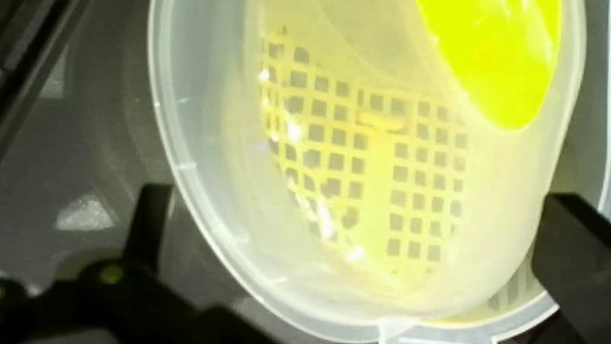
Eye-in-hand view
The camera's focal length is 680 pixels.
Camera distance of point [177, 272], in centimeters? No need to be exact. about 28 cm
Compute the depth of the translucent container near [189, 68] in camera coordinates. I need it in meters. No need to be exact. about 0.19 m
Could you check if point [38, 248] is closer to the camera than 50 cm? yes
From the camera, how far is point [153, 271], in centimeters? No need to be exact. about 12 cm
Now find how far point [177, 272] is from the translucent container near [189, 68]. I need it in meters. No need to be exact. about 0.12 m
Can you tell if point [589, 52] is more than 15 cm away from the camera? yes
